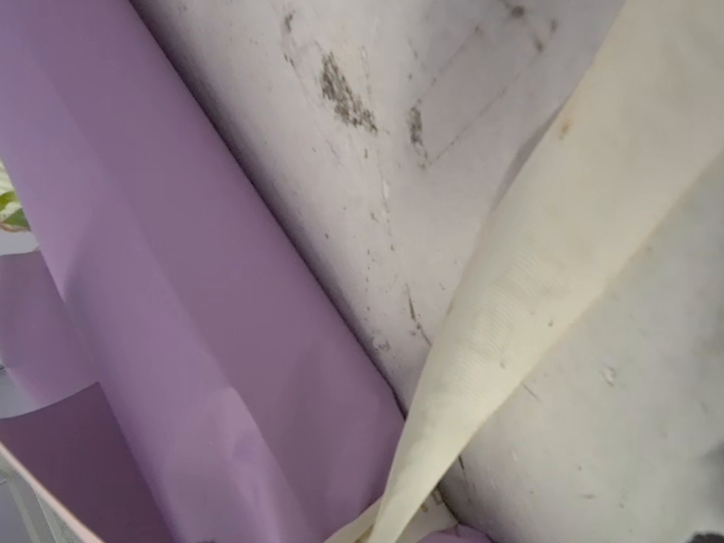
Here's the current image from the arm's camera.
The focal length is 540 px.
Give me the depth of the surface at [478, 37]. Measure in centimetres.
10.1 cm
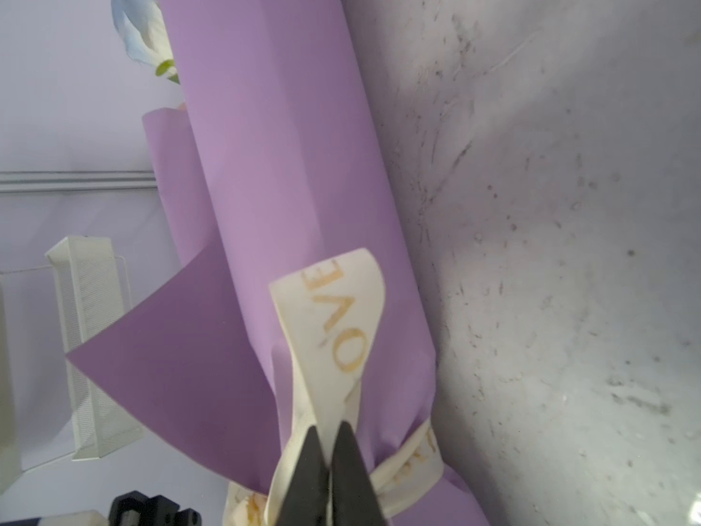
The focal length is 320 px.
Give me the depth of the surface at [592, 93]. Measure in centimetres.
10.1 cm
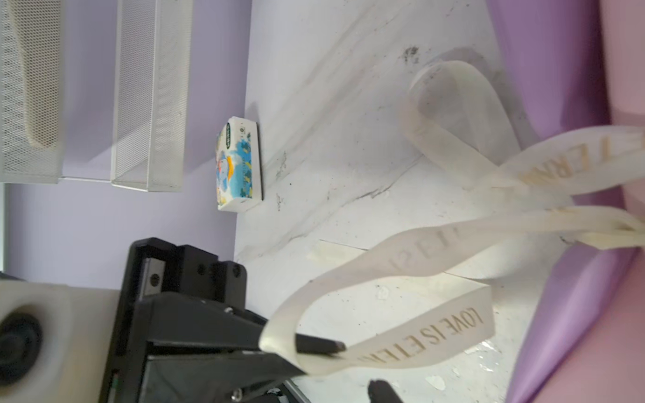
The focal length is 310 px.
Give me the depth of the surface at [462, 92]. Measure in centimetres.
27.1 cm
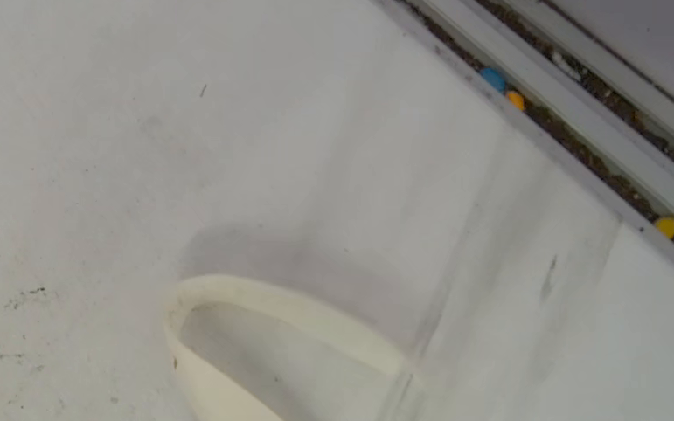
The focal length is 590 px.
Give me the depth of the surface at [533, 318]. Measure in centimetres.
24.1 cm
